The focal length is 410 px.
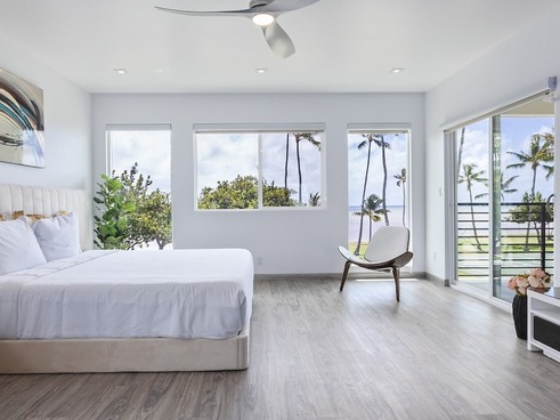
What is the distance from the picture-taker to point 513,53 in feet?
12.5

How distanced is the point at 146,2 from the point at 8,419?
2.81m

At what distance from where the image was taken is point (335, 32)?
3.61 meters

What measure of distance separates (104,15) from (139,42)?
0.58 m

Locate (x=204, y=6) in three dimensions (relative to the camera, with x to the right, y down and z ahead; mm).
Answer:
(-582, -1566, 3070)

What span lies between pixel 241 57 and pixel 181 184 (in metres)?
2.12

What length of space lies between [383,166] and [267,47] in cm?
275

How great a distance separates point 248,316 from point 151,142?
3.72 m

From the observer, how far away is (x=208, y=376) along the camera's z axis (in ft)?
8.49

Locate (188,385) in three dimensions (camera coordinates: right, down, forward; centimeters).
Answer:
(-55, 105, 245)

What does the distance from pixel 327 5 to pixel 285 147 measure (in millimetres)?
2831

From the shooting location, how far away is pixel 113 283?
260cm

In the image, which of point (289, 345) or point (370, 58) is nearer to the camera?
point (289, 345)

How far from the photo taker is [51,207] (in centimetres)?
416

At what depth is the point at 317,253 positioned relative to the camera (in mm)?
5779

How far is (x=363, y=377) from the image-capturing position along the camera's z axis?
2.57 metres

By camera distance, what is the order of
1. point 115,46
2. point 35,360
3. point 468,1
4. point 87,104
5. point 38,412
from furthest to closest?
point 87,104
point 115,46
point 468,1
point 35,360
point 38,412

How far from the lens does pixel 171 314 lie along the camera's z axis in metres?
2.56

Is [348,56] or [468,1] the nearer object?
[468,1]

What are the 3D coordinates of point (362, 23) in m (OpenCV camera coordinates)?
(0.69, -1.58, 3.43)

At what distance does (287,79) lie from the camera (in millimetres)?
4994

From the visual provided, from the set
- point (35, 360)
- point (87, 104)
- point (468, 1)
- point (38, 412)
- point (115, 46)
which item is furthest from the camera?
point (87, 104)

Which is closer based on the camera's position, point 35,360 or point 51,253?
point 35,360
